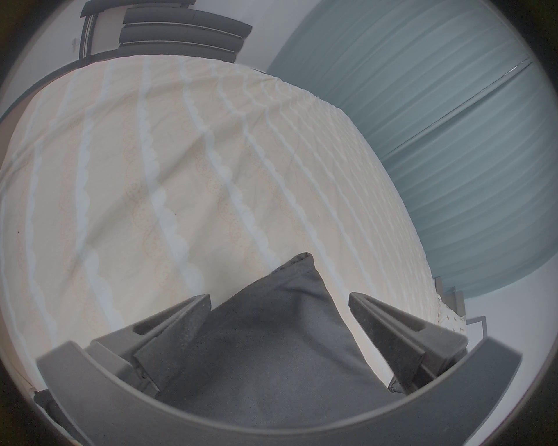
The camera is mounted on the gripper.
### From the camera's point of view, is the point at [398, 124] more than 2000 millimeters away? Return a boolean.
false

### Please tell me the depth of the point at [273, 253] as seen from the camera. In mm, please. Leave out the unit.
166

### Compute the depth of the point at [353, 238] in camera coordinates. In mm, please. Leave out the unit.
272

### Compute the depth of the point at [172, 226] in camera coordinates. In mm, please. Leave out the unit.
118

